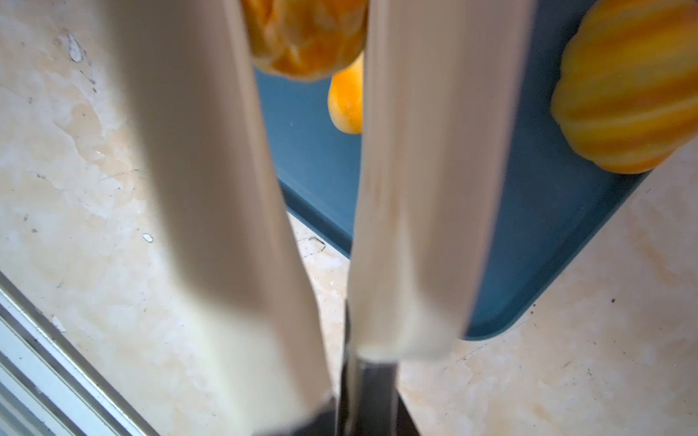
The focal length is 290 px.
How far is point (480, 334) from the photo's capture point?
20.7 cm

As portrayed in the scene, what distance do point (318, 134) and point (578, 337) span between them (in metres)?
0.230

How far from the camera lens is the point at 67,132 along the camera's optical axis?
0.188 m

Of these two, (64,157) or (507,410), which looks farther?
(507,410)

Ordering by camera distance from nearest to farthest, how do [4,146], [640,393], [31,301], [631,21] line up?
[631,21]
[4,146]
[31,301]
[640,393]

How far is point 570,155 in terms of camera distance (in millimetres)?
194

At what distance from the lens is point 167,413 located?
0.749ft

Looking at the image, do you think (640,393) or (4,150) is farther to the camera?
(640,393)

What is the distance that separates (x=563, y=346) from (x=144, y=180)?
1.060ft

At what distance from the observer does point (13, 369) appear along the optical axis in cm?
21.6

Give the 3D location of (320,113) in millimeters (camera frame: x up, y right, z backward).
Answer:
(64, -19, -186)

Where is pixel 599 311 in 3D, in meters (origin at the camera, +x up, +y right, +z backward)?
(-0.062, 0.178, -0.219)

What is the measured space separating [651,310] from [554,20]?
0.652 ft

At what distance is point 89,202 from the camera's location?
19.7 centimetres

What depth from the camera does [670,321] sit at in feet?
0.727

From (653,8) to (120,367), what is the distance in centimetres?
39.5

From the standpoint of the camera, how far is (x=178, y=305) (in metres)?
0.212
